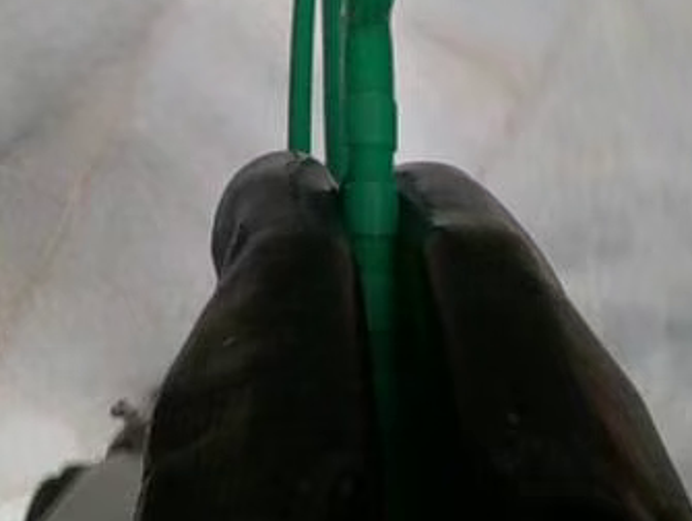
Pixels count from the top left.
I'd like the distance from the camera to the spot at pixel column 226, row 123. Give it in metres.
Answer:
0.605m.
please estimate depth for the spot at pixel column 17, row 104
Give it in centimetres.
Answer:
58.6cm.
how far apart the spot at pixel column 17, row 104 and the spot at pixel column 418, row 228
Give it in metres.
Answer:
0.576m.
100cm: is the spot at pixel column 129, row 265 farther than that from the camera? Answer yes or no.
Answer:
No.
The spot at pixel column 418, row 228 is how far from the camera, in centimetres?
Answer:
7.7cm.
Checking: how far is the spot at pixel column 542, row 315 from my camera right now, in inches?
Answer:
2.6in.
